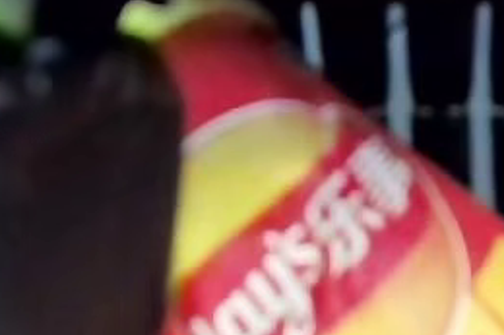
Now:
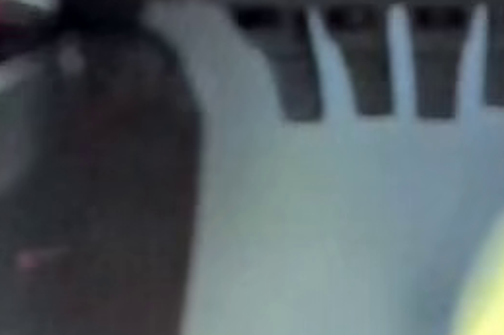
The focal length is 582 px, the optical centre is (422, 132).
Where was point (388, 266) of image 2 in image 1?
hidden
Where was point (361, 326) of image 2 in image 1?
hidden
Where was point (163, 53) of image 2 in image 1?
on the gripper
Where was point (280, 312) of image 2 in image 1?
out of view
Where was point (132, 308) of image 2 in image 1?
on the gripper
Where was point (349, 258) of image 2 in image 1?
out of view
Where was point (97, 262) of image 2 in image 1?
on the gripper
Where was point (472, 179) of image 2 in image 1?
out of view
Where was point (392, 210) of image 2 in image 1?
out of view
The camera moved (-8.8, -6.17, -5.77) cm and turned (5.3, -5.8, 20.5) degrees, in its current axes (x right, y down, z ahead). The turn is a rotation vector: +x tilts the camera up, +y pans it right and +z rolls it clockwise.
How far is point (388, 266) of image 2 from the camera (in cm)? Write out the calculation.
In image 1: hidden, so can't triangulate
Depth ≈ 34.0 cm
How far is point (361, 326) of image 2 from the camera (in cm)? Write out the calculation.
In image 1: hidden, so can't triangulate
Depth ≈ 34.5 cm
